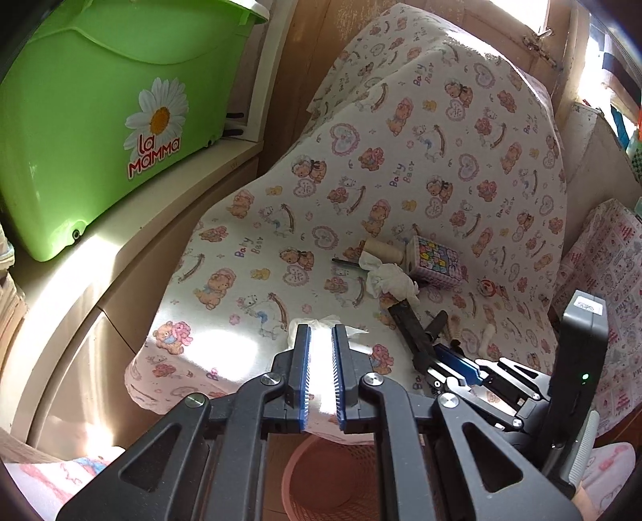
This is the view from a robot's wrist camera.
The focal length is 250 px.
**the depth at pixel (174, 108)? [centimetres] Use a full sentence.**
The distance from the camera to pixel (174, 108) is 21.9 centimeters.

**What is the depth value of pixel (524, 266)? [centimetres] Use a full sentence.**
The distance from the camera to pixel (524, 266) is 32.3 centimeters.

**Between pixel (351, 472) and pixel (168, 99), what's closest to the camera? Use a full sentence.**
When pixel (351, 472) and pixel (168, 99) are compared by distance to the camera, the closer is pixel (168, 99).

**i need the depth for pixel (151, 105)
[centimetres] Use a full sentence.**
Pixel (151, 105) has a depth from the camera of 17.7 centimeters.

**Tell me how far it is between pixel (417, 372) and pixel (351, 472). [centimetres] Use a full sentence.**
The straight-line distance between pixel (417, 372) and pixel (351, 472) is 43.9 centimeters.

